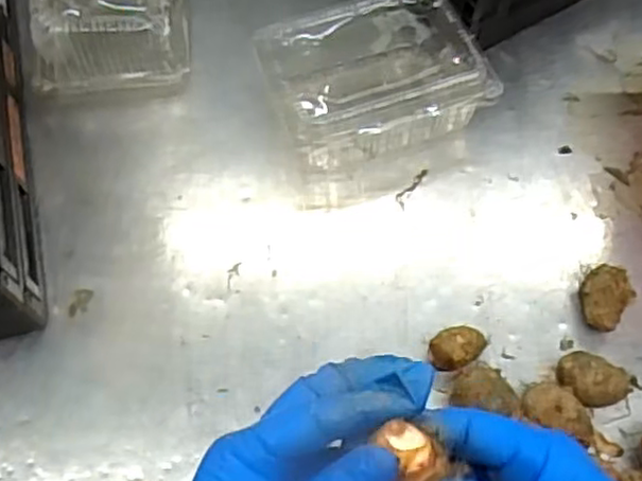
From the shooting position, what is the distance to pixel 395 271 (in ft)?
1.880

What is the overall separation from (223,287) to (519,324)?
0.757 feet

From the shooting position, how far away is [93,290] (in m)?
0.575

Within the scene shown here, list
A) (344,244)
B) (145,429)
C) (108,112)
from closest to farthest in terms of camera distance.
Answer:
(145,429) < (344,244) < (108,112)

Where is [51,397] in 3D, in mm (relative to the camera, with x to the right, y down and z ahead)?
(-193, 113, 538)

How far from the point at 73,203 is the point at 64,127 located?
3.00 inches

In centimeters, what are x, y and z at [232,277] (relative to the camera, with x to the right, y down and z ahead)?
(-6.8, 2.9, 58.0)

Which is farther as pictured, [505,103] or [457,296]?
[505,103]

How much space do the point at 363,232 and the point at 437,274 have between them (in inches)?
2.73

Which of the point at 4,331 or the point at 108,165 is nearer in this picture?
the point at 4,331

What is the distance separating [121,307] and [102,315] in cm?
1.5

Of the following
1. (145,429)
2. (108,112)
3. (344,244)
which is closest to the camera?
(145,429)

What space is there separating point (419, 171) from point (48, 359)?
1.073 ft

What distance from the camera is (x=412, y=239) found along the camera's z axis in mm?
589

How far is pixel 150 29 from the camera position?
1.997 feet

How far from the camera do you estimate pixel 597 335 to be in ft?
1.837

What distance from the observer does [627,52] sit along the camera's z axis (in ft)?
2.228

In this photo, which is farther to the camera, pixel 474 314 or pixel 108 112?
pixel 108 112

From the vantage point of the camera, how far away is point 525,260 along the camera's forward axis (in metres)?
0.582

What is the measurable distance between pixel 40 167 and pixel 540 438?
19.18 inches

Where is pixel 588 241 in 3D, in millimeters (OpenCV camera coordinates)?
(217, 0, 585)

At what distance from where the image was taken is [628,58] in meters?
0.674

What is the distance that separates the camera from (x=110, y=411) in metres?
0.534
